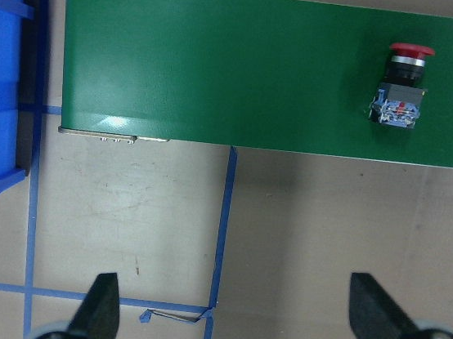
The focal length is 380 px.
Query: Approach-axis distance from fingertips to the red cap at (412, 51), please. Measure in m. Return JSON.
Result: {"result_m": 0.22}
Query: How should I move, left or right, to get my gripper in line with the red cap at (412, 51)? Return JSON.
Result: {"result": "right"}
